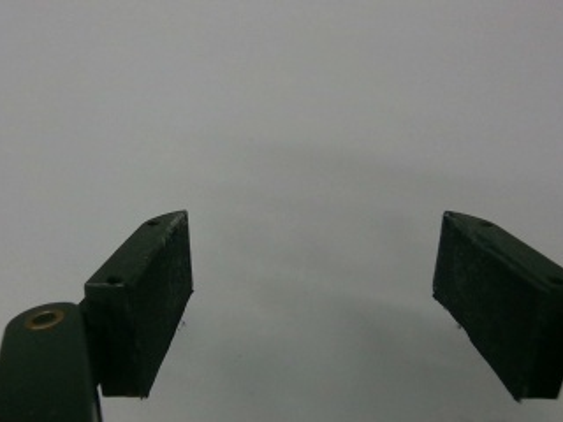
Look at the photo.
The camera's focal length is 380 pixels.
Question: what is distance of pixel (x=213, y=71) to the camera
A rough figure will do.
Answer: 200 mm

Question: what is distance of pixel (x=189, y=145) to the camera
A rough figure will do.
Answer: 169 mm

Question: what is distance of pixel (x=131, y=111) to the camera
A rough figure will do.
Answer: 183 mm

